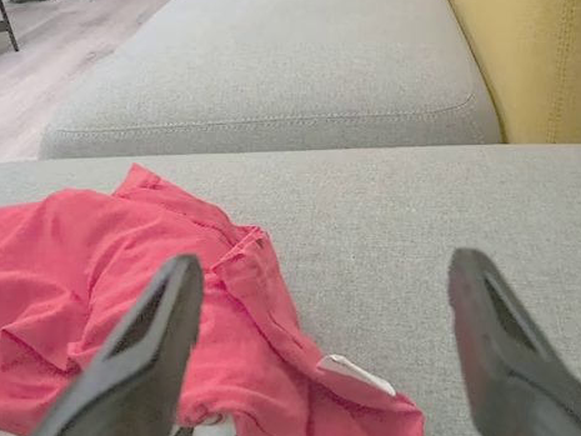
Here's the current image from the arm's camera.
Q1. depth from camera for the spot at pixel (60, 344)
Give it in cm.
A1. 28.0

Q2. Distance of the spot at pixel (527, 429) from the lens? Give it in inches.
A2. 2.9

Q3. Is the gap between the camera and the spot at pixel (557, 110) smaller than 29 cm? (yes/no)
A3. No.

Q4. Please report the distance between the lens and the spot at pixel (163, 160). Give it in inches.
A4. 22.0

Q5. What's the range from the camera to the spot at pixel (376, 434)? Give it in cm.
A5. 25.3

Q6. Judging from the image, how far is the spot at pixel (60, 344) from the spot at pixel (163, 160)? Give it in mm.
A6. 300

